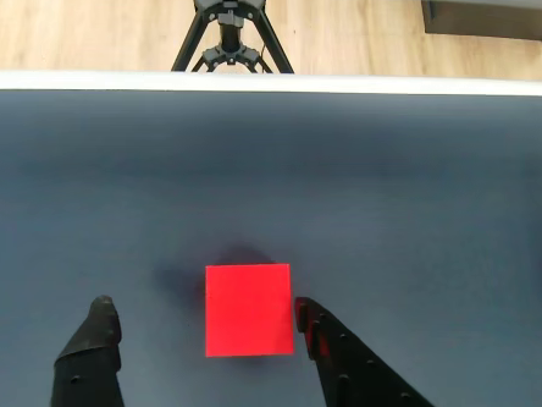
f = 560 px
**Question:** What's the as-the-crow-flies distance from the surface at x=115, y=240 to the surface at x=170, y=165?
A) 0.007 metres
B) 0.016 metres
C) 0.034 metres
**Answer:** C) 0.034 metres

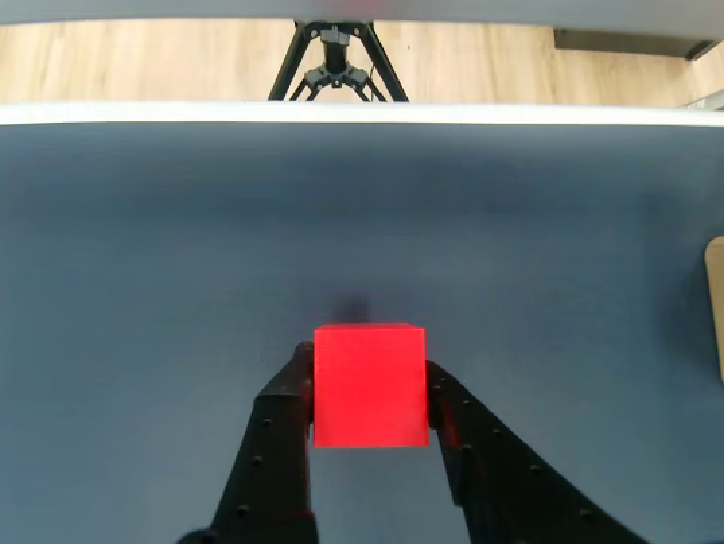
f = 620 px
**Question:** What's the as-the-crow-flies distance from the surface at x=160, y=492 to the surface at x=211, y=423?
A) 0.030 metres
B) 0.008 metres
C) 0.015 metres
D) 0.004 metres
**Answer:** A) 0.030 metres

